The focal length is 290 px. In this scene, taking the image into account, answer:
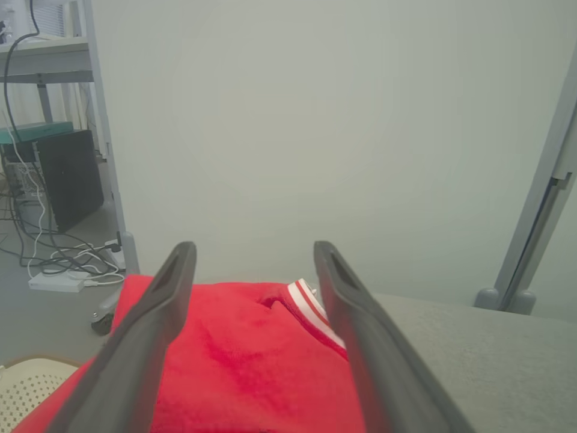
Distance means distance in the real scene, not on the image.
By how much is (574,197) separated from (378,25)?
1.616ft

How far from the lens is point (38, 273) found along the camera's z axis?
3.348 feet

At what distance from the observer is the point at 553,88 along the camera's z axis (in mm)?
540

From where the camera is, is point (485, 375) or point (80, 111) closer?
point (485, 375)

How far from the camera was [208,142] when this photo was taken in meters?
0.704

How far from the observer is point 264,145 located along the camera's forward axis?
0.678 m

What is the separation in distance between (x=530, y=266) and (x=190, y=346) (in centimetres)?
74.3

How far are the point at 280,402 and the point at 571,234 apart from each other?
72.9cm

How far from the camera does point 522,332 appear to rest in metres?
0.351

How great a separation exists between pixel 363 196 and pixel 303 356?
1.709 ft

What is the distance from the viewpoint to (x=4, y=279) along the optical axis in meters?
0.991

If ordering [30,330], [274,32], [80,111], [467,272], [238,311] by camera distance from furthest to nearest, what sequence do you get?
[80,111] → [30,330] → [467,272] → [274,32] → [238,311]

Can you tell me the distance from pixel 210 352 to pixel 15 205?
1.672 meters

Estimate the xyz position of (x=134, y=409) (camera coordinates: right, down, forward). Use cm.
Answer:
(-3.0, 3.7, 5.2)

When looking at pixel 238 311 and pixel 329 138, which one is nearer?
pixel 238 311

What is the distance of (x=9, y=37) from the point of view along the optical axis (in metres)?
0.797

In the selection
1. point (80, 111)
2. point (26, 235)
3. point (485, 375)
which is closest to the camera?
point (485, 375)

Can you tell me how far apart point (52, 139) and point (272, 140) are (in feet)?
4.235

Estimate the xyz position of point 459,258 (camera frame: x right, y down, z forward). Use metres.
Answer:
(0.370, 0.093, 0.670)

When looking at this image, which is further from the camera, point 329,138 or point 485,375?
point 329,138

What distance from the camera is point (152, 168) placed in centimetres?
76.1

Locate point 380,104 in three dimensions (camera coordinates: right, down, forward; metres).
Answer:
(0.178, -0.219, 0.604)

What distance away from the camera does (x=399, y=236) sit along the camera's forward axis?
26.84 inches
